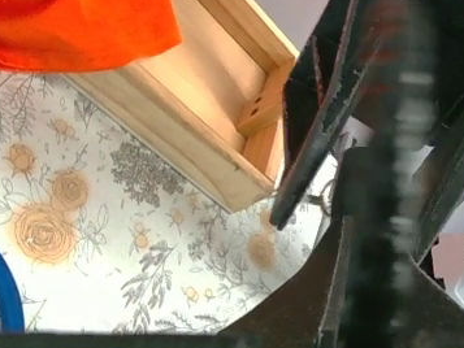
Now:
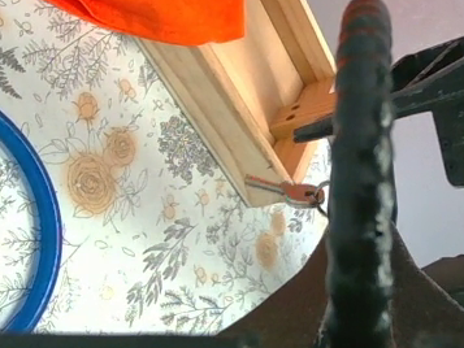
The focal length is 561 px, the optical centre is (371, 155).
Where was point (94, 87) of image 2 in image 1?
[24, 136]
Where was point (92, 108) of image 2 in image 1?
[28, 158]
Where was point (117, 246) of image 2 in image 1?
[89, 289]
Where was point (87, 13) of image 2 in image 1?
out of view
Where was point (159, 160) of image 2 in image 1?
[117, 191]
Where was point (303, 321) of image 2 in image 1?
on the gripper
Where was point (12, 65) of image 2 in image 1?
out of view
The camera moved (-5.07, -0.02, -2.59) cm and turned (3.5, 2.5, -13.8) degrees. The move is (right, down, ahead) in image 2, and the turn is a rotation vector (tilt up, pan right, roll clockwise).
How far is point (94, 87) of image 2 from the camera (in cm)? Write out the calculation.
Match in image 1: (24, 136)
Lens distortion: small
With the camera's turn undone = (24, 136) rotated by (-3.5, -2.5, 13.8) degrees = (2, 83)
Shift in x = 2 - 94 = -92 px
Pixels from centre = 2 - 371 = -369 px
Depth = (focal length · move right - pixels from centre · move ahead) / shift = (561 · (-5.07) - (-369) · (-2.59)) / (-92) = (-2844.27 - 955.71) / (-92) = -3799.98 / (-92) = 41.3 cm
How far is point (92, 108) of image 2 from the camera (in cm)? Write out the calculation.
Match in image 1: (28, 158)
Lens distortion: small
With the camera's turn undone = (28, 158) rotated by (-3.5, -2.5, 13.8) degrees = (0, 105)
Shift in x = 0 - 92 = -92 px
Pixels from centre = 0 - 371 = -371 px
Depth = (focal length · move right - pixels from centre · move ahead) / shift = (561 · (-5.07) - (-371) · (-2.59)) / (-92) = (-2844.27 - 960.89) / (-92) = -3805.16 / (-92) = 41.4 cm
